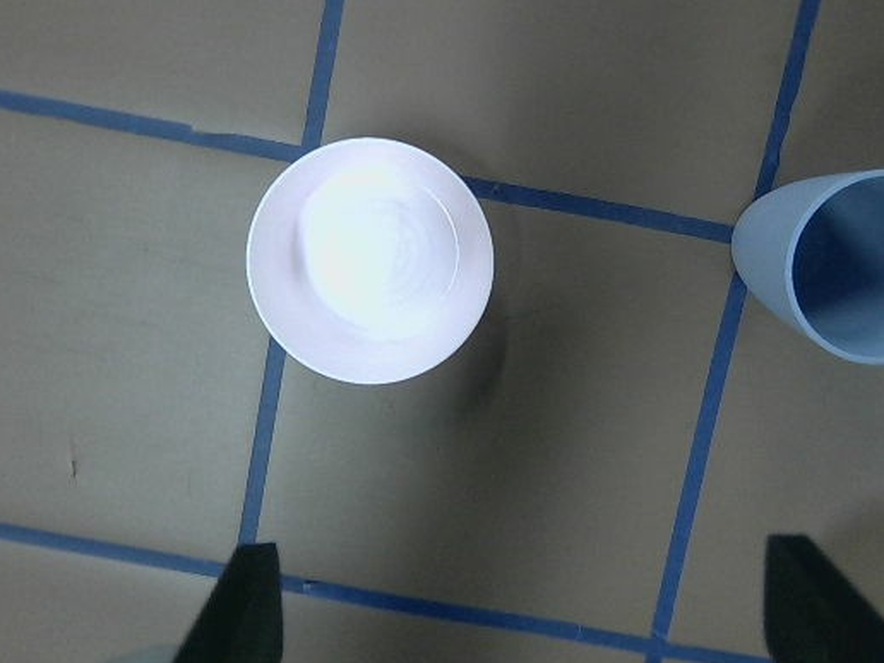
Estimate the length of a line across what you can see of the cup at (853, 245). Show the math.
Actual size ≈ 7.8 cm
Opposite edges: (844, 173), (870, 363)
Size in pixels = √((870 − 844)² + (363 − 173)²) = 192 px
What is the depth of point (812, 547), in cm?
12.8
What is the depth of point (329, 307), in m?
0.43
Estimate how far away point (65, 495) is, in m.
0.45
